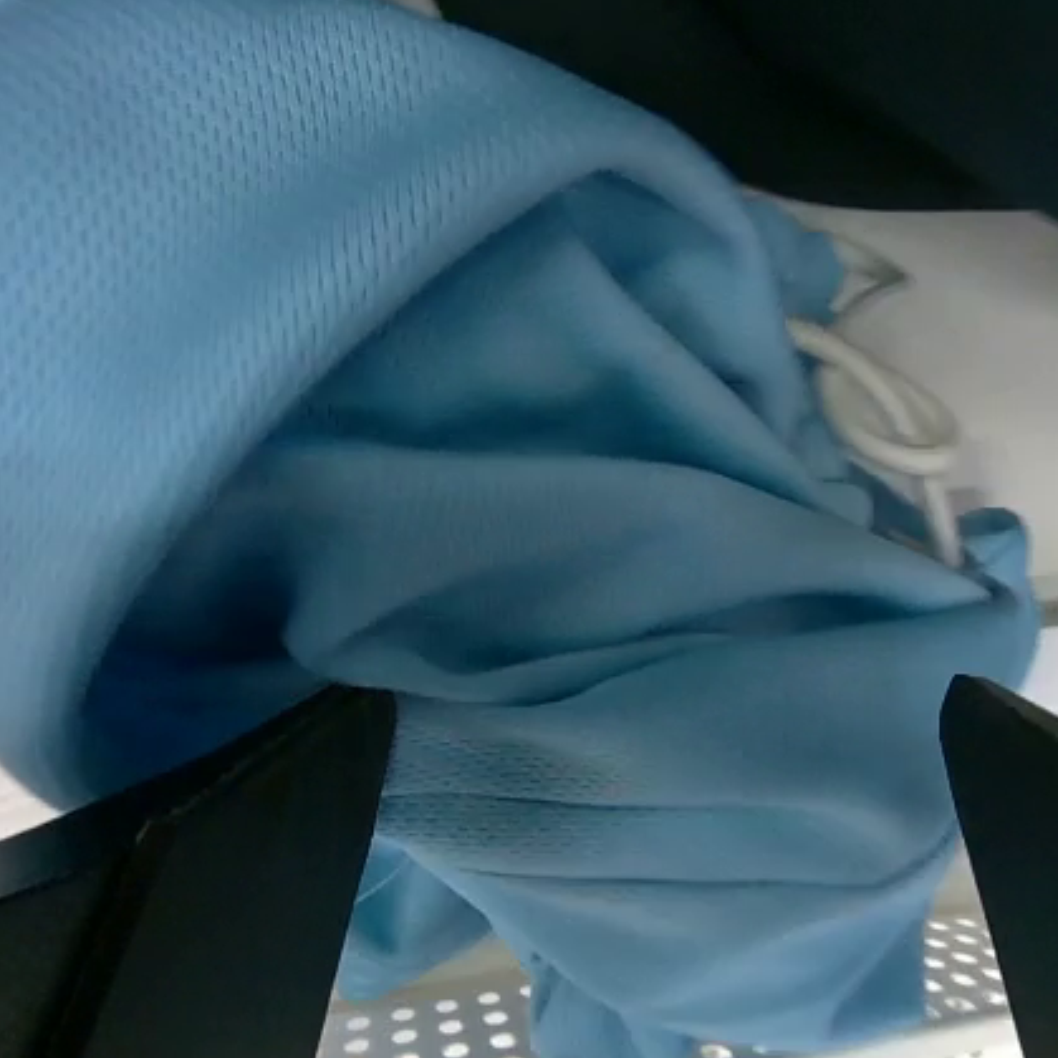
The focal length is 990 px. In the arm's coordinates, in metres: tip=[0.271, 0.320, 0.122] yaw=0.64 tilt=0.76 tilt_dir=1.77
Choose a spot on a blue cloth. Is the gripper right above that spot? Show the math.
Blue cloth: at (311, 347)
Spot straight below the gripper: (660, 695)
Gap right in the image: about -0.047 m
Gap up in the image: about 0.050 m
Image right, in the arm's axes = (cos(yaw), sin(yaw)) = (cos(0.64), sin(0.64)) = (0.802, 0.597)
Image up, in the arm's axes = (-sin(yaw), cos(yaw)) = (-0.597, 0.802)
Move = gap right * image right + gap up * image up = -0.047 * (0.802, 0.597) + 0.050 * (-0.597, 0.802) = (-0.068, 0.012) m
New position = tip + move = (0.271, 0.320) + (-0.068, 0.012) = (0.203, 0.332) m
Length of the move = sqrt((-0.068)^2 + 0.012^2) = 0.069 m
Lined up (within 0.02 m)? 0.069 >= 0.02, so no
